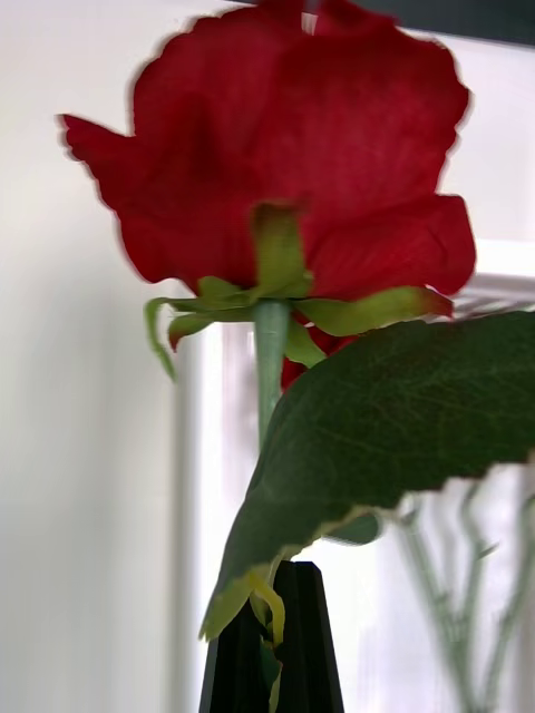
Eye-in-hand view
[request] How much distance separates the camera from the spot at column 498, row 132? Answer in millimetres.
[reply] 325 mm
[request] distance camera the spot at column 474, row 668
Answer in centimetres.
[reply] 31.8 cm
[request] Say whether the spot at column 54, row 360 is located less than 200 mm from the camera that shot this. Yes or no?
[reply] no
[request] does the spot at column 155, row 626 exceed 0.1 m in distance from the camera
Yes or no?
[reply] yes
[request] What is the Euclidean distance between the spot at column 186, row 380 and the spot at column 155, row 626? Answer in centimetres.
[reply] 15.6 cm
